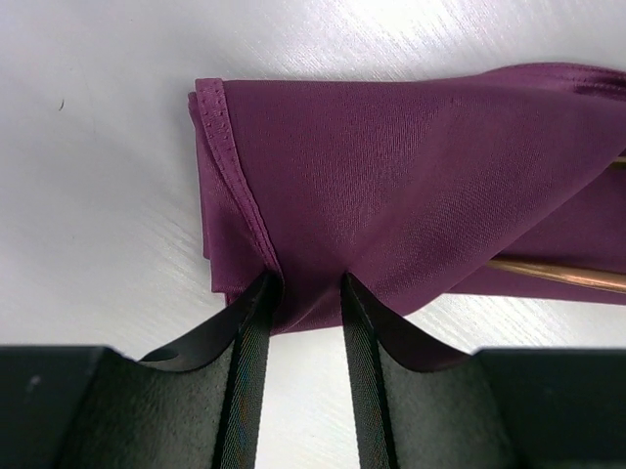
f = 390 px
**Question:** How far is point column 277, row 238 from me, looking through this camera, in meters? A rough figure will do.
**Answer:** 0.14 meters, roughly.

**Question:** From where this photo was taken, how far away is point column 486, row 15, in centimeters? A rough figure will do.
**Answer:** It's 14 centimeters away.

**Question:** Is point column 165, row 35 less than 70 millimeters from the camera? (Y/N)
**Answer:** N

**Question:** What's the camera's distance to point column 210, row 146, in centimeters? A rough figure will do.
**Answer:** Close to 13 centimeters.

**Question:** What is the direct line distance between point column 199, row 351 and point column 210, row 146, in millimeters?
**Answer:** roughly 74 millimeters

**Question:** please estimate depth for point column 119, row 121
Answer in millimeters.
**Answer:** Close to 129 millimeters.

